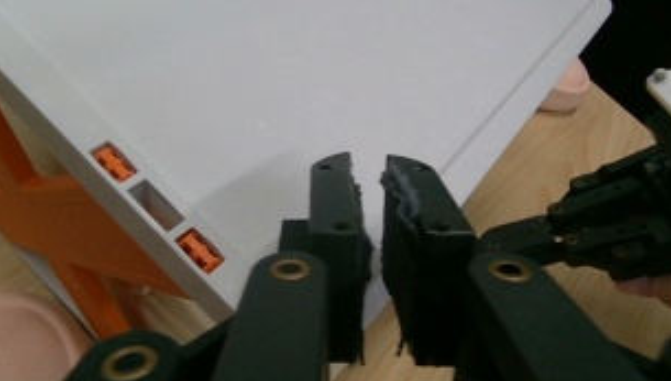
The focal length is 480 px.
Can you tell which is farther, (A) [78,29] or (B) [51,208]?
(B) [51,208]

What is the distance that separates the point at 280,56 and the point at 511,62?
0.09 meters

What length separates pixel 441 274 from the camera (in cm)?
7.9

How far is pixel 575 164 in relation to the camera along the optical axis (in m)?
0.45

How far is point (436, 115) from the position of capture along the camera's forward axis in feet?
0.48

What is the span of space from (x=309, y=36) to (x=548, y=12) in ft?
0.40

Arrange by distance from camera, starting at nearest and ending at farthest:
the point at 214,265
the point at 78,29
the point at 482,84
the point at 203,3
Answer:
the point at 214,265, the point at 78,29, the point at 203,3, the point at 482,84

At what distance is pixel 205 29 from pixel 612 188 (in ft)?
0.76

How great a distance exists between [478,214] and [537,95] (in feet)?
0.69

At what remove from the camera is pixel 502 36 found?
0.602 ft

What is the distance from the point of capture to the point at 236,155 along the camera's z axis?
11.5 centimetres

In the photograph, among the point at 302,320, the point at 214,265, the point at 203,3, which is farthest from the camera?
the point at 203,3

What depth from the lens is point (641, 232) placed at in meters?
0.24

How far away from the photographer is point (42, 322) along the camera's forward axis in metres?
0.21

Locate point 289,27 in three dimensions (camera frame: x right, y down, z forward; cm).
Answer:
(-1.4, -5.0, 14.5)

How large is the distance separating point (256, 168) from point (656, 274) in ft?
0.70

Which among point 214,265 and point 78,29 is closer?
point 214,265

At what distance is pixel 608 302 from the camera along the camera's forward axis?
14.46 inches

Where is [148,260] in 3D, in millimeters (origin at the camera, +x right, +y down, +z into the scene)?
(-47, 18, 119)

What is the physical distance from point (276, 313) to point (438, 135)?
0.315 feet

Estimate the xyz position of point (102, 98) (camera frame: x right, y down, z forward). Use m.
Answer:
(-0.054, -0.022, 0.109)

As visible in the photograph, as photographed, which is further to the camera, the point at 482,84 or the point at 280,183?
the point at 482,84

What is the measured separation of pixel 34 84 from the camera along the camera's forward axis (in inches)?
4.03
